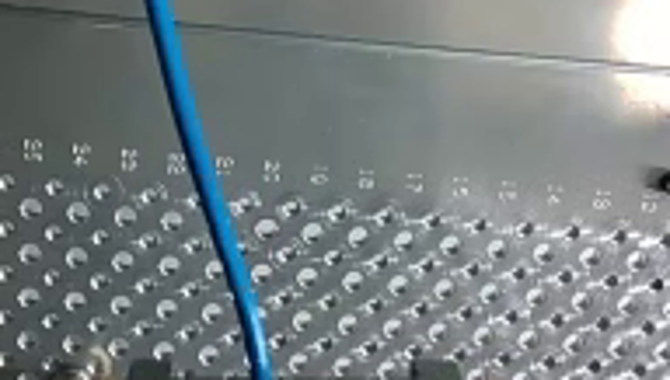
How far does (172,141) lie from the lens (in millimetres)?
436

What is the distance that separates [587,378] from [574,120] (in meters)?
0.116

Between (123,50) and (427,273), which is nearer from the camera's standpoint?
(123,50)

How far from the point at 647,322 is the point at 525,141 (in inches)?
3.97

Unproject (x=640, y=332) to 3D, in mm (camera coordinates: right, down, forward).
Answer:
(134, 63, 467)

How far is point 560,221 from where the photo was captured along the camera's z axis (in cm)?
45.3

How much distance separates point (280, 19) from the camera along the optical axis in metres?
0.428

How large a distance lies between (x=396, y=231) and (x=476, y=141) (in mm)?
50

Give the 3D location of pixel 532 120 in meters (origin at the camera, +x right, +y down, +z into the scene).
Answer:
(0.081, -0.028, 0.443)

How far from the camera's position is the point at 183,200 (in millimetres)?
442

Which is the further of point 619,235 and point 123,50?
point 619,235

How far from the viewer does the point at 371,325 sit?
0.459 m

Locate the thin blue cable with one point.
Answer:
(186, 123)

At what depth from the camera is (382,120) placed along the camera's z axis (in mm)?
439

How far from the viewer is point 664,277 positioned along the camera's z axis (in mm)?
462

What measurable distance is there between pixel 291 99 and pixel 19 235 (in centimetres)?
12.9

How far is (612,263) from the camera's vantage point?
459mm
